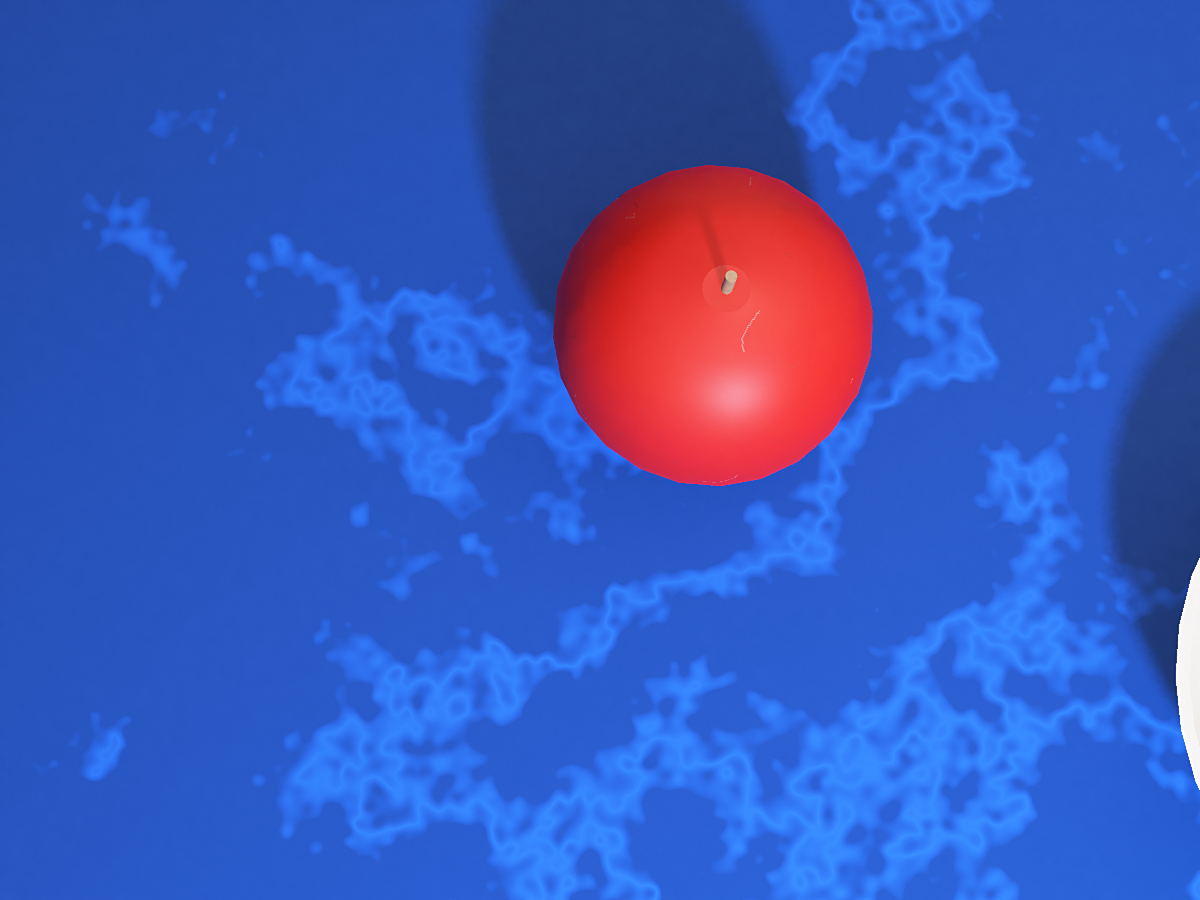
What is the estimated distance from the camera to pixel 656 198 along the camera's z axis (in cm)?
47.8

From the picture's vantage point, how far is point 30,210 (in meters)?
0.53

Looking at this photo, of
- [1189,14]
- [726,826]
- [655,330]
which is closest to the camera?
[655,330]

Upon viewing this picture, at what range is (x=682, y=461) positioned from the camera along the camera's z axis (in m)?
0.48

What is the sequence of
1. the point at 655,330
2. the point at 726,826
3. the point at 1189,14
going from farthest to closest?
the point at 1189,14 > the point at 726,826 > the point at 655,330

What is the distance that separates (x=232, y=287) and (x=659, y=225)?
11.8 centimetres

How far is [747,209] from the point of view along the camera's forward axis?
0.47 metres

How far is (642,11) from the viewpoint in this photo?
54.6 centimetres

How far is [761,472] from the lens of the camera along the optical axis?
1.597 feet

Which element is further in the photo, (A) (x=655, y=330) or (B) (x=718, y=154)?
(B) (x=718, y=154)

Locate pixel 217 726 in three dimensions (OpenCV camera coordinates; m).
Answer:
(-0.090, 0.065, 0.510)

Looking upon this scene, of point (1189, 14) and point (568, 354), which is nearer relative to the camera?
point (568, 354)

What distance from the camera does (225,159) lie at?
0.54 metres

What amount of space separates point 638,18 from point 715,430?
130mm

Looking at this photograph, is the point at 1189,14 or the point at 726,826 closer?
the point at 726,826

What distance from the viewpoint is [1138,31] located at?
551 millimetres

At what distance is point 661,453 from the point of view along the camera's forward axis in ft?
1.57

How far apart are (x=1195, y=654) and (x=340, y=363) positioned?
0.698 feet

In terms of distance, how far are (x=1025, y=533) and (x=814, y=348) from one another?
0.298 feet

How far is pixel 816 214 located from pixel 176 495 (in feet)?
0.55

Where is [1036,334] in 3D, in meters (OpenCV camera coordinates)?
(0.108, -0.029, 0.535)

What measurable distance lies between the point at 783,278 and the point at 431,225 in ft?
0.35

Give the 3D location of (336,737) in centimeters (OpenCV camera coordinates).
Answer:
(-6.2, 6.8, 51.0)
